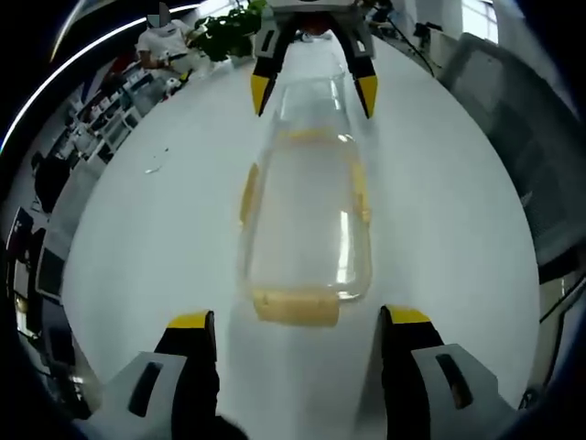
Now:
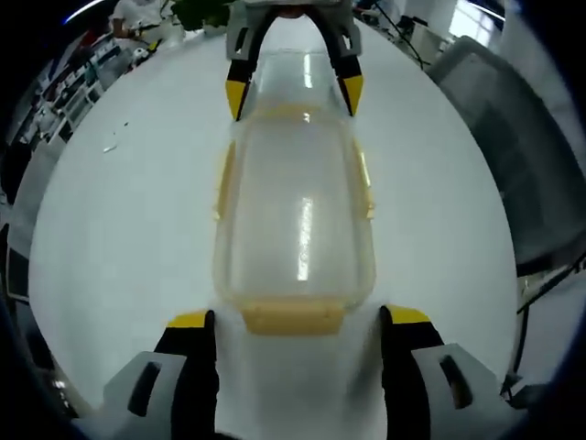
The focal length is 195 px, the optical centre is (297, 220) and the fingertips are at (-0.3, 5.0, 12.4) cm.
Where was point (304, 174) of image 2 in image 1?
[316, 187]
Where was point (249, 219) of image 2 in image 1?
[267, 225]
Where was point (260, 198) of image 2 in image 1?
[279, 208]
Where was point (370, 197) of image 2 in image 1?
[365, 203]
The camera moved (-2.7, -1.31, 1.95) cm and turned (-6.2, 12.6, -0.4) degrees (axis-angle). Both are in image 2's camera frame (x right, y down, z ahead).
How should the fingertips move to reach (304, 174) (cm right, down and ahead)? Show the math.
In image 1: (316, 187)
Lens distortion: small
Without the rotation = (316, 187) rotated by (6.2, -12.6, 0.4) degrees = (273, 165)
Disparity in x = 273 − 304 = -31 px
Pixels from centre = 273 − 297 = -24 px
Depth = (focal length × move right − pixels from centre × move ahead) / disparity = (195 × (-2.7) − (-24) × 1.95) / (-31) = (-526.5 − (-46.8)) / (-31) = -479.7 / (-31) = 15.5 cm
Right of the camera = (x − centre x) × depth / focal length = (304 − 297) × 15.5 / 195 = 0.6 cm
Down from the camera = (y − centre y) × depth / focal length = (174 − 220) × 15.5 / 195 = -3.7 cm
From the fingertips = (right, down, depth) − fingertips = (0.6, -3.7, 15.5) − (-0.3, 5.0, 12.4) = (0.9, -8.7, 3.1) cm
If I closed now, would that point be between the fingertips? no
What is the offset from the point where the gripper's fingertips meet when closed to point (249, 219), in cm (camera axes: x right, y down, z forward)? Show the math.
In image 1: (267, 225)
Lens distortion: small
Without the rotation = (267, 225) rotated by (6.2, -12.6, 0.4) degrees = (221, 203)
Disparity in x = 221 − 249 = -28 px
Pixels from centre = 221 − 297 = -76 px
Depth = (focal length × move right − pixels from centre × move ahead) / disparity = (195 × (-2.7) − (-76) × 1.95) / (-28) = (-526.5 − (-148.2)) / (-28) = -378.3 / (-28) = 13.5 cm
Right of the camera = (x − centre x) × depth / focal length = (249 − 297) × 13.5 / 195 = -3.3 cm
Down from the camera = (y − centre y) × depth / focal length = (219 − 220) × 13.5 / 195 = -0.1 cm
From the fingertips = (right, down, depth) − fingertips = (-3.3, -0.1, 13.5) − (-0.3, 5.0, 12.4) = (-3.0, -5.1, 1.1) cm
If I closed now, would that point be between the fingertips? no
